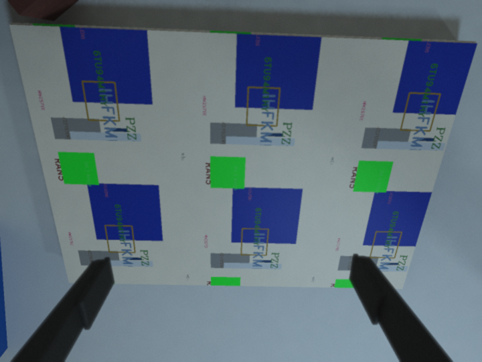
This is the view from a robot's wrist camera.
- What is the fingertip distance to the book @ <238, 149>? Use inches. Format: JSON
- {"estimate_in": 3.7}
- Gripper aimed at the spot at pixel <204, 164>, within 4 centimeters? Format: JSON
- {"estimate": true}
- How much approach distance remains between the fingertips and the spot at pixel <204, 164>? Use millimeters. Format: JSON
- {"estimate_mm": 95}
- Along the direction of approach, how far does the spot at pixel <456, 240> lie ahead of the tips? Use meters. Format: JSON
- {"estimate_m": 0.110}
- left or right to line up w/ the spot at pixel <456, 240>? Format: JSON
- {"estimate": "right"}
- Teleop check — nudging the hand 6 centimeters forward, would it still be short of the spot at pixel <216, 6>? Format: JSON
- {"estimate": true}
